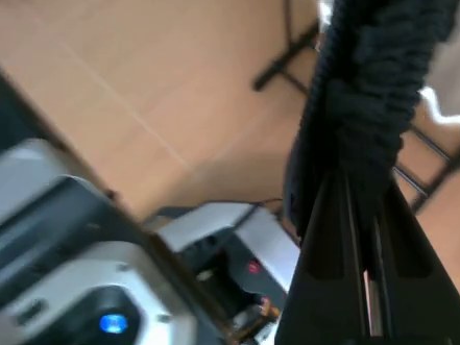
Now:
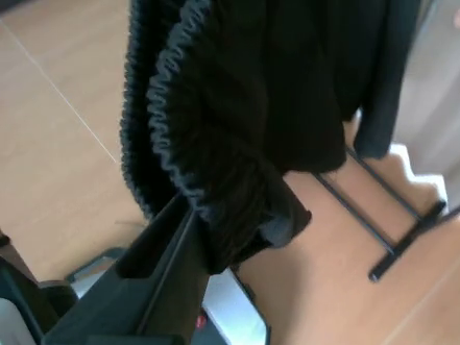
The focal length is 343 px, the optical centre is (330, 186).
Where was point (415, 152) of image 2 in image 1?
[443, 94]
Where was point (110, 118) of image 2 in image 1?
[135, 82]
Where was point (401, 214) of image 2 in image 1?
[431, 156]
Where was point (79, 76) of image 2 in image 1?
[98, 42]
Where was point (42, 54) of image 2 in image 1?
[58, 22]
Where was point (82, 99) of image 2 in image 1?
[105, 66]
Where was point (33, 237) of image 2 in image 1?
hidden
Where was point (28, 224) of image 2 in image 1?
hidden
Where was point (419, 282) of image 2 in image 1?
[452, 221]
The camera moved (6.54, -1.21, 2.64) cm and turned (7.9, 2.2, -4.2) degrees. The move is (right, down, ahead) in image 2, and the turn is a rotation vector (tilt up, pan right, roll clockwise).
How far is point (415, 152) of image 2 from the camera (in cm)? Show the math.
In image 1: (443, 94)
Lens distortion: small
Corrected for the turn = (443, 94) rotated by (-7.9, -2.2, 4.2) degrees = (430, 152)
Disparity in x = 430 − 415 = 15 px
Pixels from centre = 430 − 330 = 100 px
Depth = (focal length × move right − pixels from centre × move ahead) / disparity = (343 × 6.54 − 100 × 2.64) / 15 = (2243.22 − 264) / 15 = 1979.22 / 15 = 131.9 cm
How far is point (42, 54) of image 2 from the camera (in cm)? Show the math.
In image 1: (58, 22)
Lens distortion: small
Corrected for the turn = (58, 22) rotated by (-7.9, -2.2, 4.2) degrees = (64, 54)
Disparity in x = 64 − 42 = 22 px
Pixels from centre = 64 − 330 = -266 px
Depth = (focal length × move right − pixels from centre × move ahead) / disparity = (343 × 6.54 − (-266) × 2.64) / 22 = (2243.22 − (-702.24)) / 22 = 2945.46 / 22 = 133.9 cm
